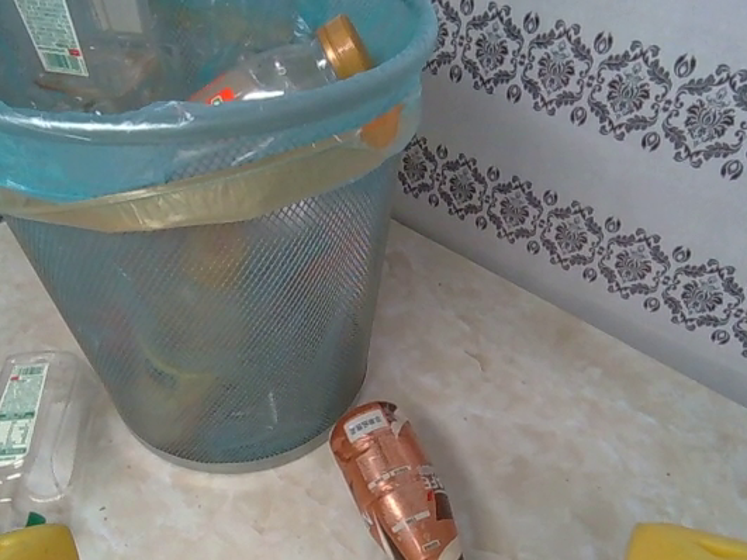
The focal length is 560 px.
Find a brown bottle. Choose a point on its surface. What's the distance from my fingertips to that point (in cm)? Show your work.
Where the fingertips would meet: at (352, 552), depth ≈ 9.3 cm
Brown bottle: at (403, 514), depth ≈ 34.3 cm
Ahead = object depth - fingertip depth = 34.3 - 9.3 = 25.0 cm
Right of the fingertips ≈ 3.3 cm
Down from the fingertips ≈ 7.1 cm
Total distance = √(ahead² + right² + down²) = √(25.0² + 3.3² + 7.1²) = 26.2 cm
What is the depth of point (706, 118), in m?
0.392
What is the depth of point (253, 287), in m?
0.286
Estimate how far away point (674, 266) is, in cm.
46.4
